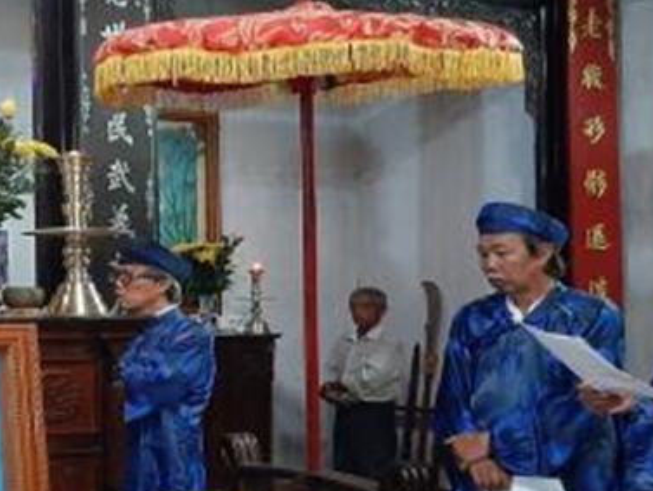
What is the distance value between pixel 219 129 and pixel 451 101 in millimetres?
1375

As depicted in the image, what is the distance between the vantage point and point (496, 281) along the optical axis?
362cm

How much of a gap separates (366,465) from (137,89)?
407 centimetres

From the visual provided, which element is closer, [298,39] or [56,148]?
[298,39]

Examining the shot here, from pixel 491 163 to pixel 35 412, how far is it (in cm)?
497

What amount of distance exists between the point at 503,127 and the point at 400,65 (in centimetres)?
426

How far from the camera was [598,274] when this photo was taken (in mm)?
6899

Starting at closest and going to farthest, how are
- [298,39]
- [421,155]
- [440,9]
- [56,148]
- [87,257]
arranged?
1. [298,39]
2. [87,257]
3. [56,148]
4. [440,9]
5. [421,155]

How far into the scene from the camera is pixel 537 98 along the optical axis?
711 centimetres

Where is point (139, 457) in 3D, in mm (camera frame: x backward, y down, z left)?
(-3821, 599, 530)

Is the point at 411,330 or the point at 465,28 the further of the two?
the point at 411,330

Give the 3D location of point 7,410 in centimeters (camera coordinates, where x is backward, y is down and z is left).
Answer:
(-315, 39, 75)

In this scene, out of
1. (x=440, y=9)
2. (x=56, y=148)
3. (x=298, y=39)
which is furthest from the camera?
(x=440, y=9)

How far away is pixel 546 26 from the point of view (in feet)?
23.3

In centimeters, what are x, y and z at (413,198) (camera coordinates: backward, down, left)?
(-844, -28, -52)

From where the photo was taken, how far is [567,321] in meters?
3.55

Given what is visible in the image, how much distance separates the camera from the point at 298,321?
845 centimetres

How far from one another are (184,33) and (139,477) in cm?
124

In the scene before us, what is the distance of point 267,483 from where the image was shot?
3711 millimetres

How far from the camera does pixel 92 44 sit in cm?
559

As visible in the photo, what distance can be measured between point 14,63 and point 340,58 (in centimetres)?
416

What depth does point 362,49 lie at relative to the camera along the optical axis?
3.44 meters
